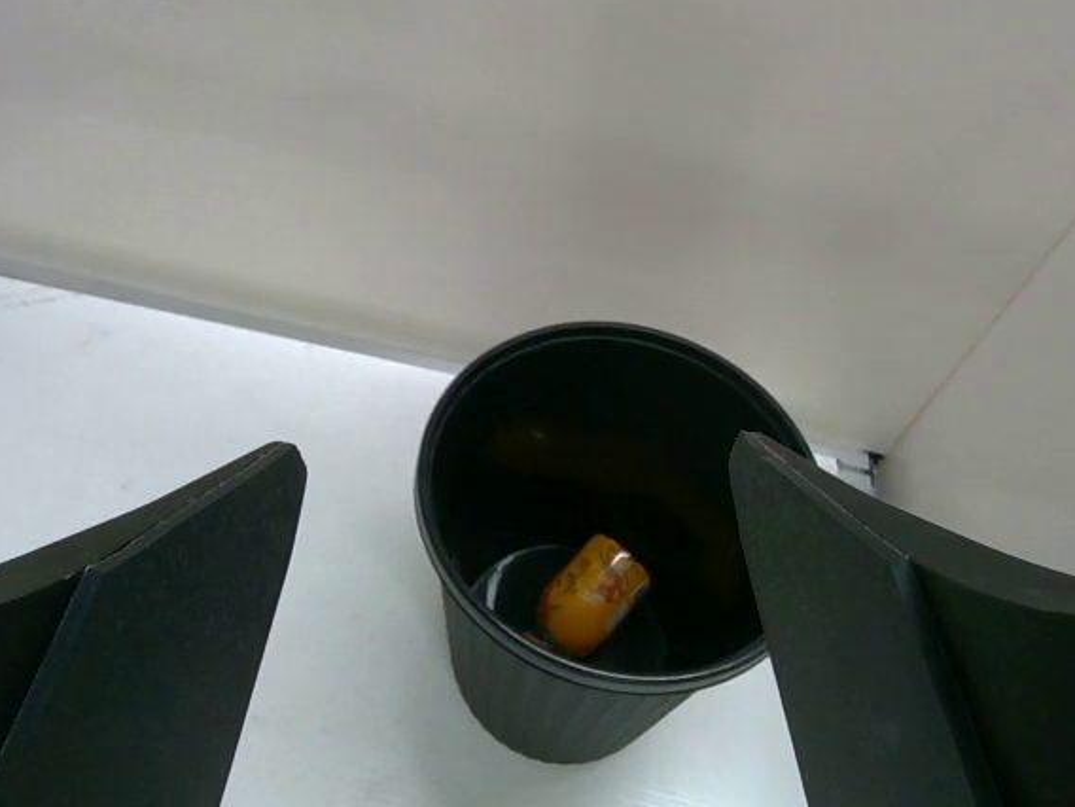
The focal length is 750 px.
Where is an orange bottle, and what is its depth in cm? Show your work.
Position in the image: (599, 588)
Edges: (560, 571), (617, 624)
Size in the image = sqrt((617 - 560)^2 + (624 - 571)^2) = 78 px
Real size ≈ 6.0 cm
Depth = focal length * real size / size in the image = 750 * 6.0 / 78 = 57.7 cm
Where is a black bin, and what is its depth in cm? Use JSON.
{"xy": [585, 429], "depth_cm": 55.5}
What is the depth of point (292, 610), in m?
0.619
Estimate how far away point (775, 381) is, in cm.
77.6
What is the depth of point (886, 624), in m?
0.082
